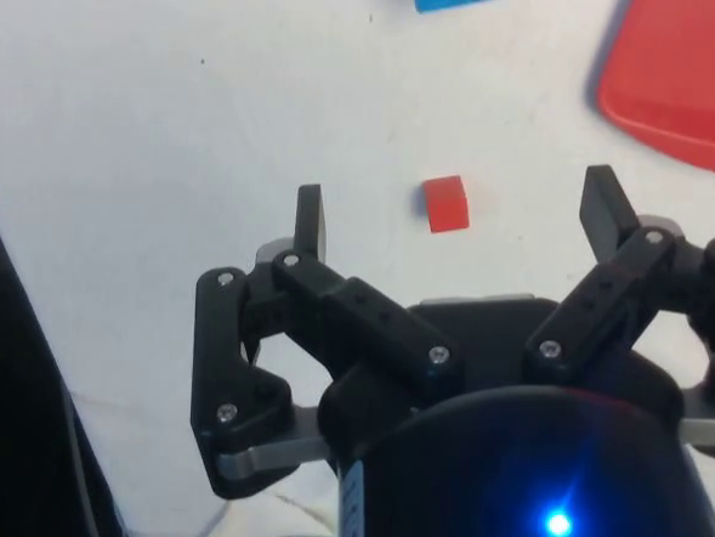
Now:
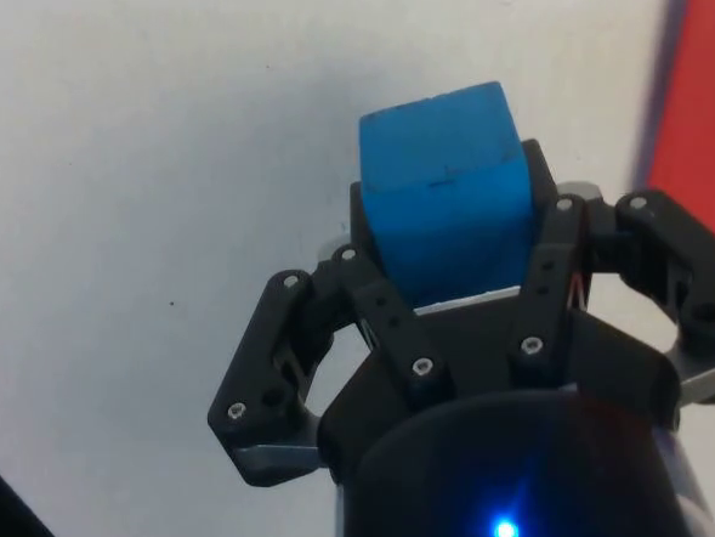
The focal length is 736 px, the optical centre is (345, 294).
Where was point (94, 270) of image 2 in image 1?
[146, 14]
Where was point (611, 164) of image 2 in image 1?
[600, 17]
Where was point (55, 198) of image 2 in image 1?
out of view
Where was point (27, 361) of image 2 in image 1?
[55, 96]
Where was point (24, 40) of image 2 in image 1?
out of view
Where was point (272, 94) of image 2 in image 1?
out of view
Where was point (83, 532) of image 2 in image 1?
[53, 292]
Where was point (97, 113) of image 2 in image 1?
out of view
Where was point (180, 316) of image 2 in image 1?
[209, 81]
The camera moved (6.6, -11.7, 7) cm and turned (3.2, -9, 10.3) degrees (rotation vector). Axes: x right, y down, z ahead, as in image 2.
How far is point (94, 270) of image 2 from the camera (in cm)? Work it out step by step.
Match in image 1: (146, 14)
Lens distortion: small
Without the rotation = (146, 14) rotated by (-3.2, 9, -10.3) degrees = (227, 96)
Parallax in y = 96 - 270 = -174 px
Pixels from centre = 96 - 294 = -198 px
Depth = (focal length · move down - pixels from centre · move ahead) / parallax = (736 · (-11.7) - (-198) · 7) / (-174) = (-8611.2 - (-1386)) / (-174) = -7225.2 / (-174) = 41.5 cm
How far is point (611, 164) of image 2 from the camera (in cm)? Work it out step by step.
Match in image 1: (600, 17)
Lens distortion: small
Without the rotation = (600, 17) rotated by (-3.2, 9, -10.3) degrees = (676, -6)
Parallax in y = -6 - 164 = -170 px
Pixels from centre = -6 - 294 = -300 px
Depth = (focal length · move down - pixels from centre · move ahead) / parallax = (736 · (-11.7) - (-300) · 7) / (-170) = (-8611.2 - (-2100)) / (-170) = -6511.2 / (-170) = 38.3 cm
